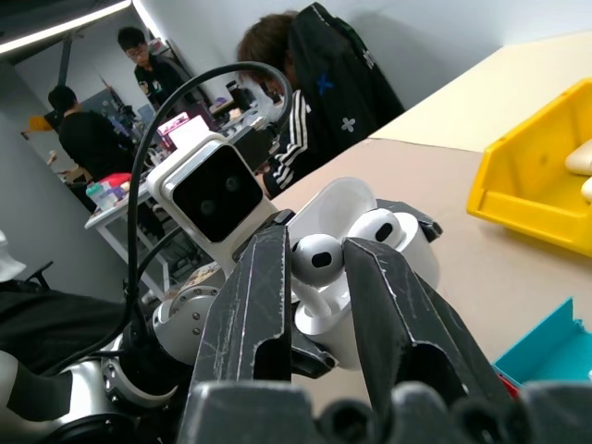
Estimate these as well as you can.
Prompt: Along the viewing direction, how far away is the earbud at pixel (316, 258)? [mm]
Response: 101

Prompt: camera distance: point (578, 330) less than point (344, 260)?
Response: Nope.

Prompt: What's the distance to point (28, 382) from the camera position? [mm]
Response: 271

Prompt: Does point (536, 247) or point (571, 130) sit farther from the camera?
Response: point (571, 130)

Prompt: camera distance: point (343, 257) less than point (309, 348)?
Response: Yep.

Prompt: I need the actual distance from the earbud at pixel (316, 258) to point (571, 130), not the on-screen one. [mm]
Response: 386

